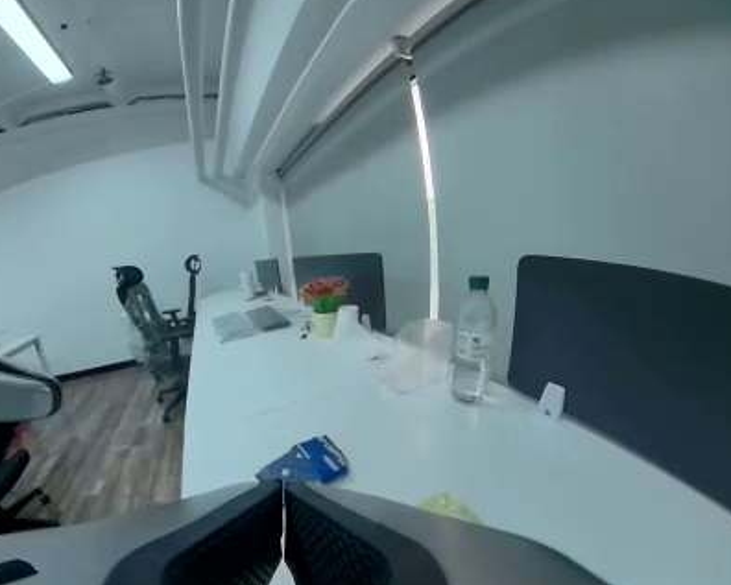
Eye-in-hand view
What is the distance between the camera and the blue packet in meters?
Roughly 0.32 metres.
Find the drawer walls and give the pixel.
Not in view.
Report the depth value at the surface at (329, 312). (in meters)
Roughly 0.90 metres.
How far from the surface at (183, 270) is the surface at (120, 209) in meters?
Roughly 1.00 metres.
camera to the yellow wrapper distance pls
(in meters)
Roughly 0.26 metres.
